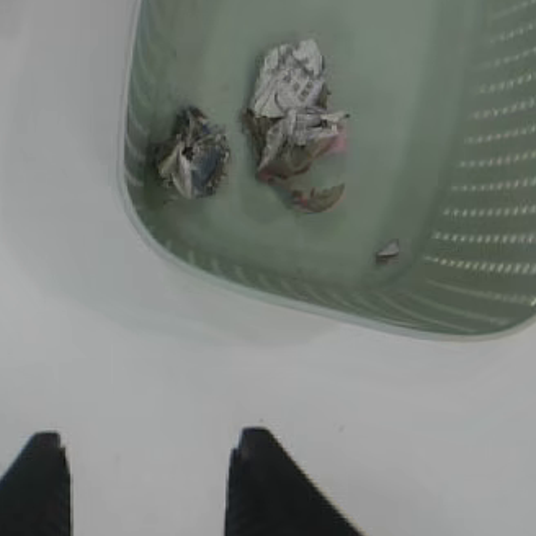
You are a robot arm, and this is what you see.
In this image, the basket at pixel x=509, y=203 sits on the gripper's right.
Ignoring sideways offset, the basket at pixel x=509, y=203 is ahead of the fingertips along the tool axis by 180 millimetres.
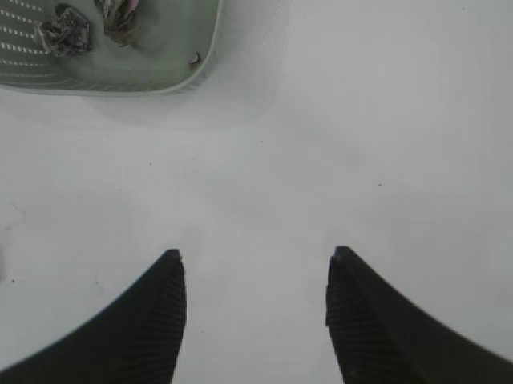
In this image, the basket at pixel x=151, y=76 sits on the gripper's left.
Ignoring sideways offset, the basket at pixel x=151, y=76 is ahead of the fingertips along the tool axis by 213 millimetres.
